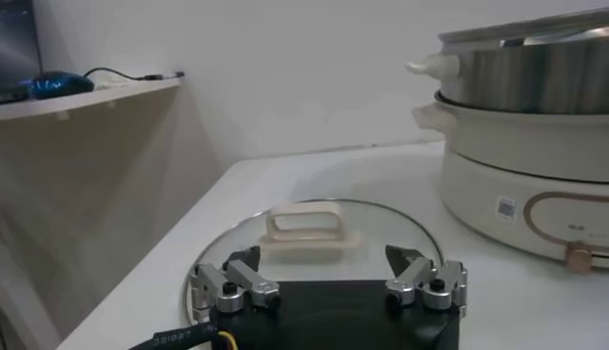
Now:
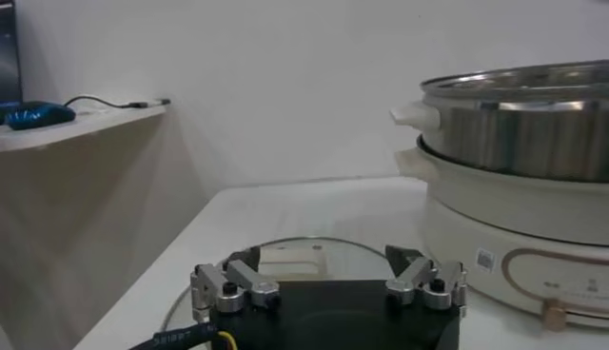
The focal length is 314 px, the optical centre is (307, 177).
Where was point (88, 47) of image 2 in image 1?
[102, 21]
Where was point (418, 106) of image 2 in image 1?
[436, 56]
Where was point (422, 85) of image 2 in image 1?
[440, 35]
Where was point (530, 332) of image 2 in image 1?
[553, 277]
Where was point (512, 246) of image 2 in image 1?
[535, 191]
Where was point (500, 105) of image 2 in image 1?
[525, 40]
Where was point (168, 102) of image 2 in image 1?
[182, 74]
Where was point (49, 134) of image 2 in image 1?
[70, 101]
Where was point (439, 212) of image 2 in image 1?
[458, 165]
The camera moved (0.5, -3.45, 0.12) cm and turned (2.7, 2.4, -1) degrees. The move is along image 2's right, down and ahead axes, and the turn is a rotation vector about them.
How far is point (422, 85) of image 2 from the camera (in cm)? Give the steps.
In image 1: (440, 35)
Lens distortion: small
Corrected for the turn = (440, 35) rotated by (-2.7, -2.4, 1) degrees = (425, 57)
Shift in y = 57 - 85 = -28 px
Pixels from centre = 57 - 177 = -120 px
Depth = (focal length * move down - pixels from centre * move ahead) / shift = (314 * (-3.45) - (-120) * 0.12) / (-28) = (-1083.3 - (-14.4)) / (-28) = -1068.9 / (-28) = 38.2 cm
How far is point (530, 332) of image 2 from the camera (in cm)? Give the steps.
In image 1: (553, 277)
Lens distortion: small
Corrected for the turn = (553, 277) rotated by (-2.7, -2.4, 1) degrees = (534, 294)
Shift in y = 294 - 332 = -38 px
Pixels from centre = 294 - 177 = 117 px
Depth = (focal length * move down - pixels from centre * move ahead) / shift = (314 * (-3.45) - 117 * 0.12) / (-38) = (-1083.3 - 14.04) / (-38) = -1097.34 / (-38) = 28.9 cm
